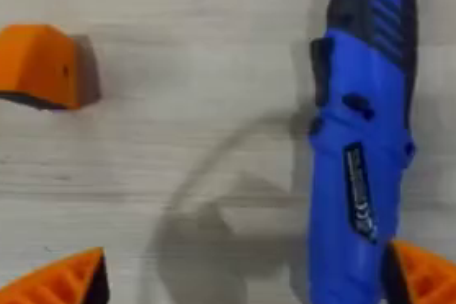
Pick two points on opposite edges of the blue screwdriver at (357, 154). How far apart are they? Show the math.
Physical size ≈ 5.1 cm
Opposite edges: (314, 154), (412, 155)
Apparent size = √((412 − 314)² + (155 − 154)²) = 98 px
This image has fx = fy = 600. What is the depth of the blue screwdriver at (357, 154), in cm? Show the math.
Depth = focal length × physical size / apparent size = 600 × 5.1 / 98 = 31.2 cm
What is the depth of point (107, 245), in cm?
35.5
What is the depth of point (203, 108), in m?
0.343
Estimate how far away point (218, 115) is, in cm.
34.3
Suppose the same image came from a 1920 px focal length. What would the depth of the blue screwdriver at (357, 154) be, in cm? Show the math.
Depth = focal length × physical size / apparent size = 1920 × 5.1 / 98 = 99.9 cm
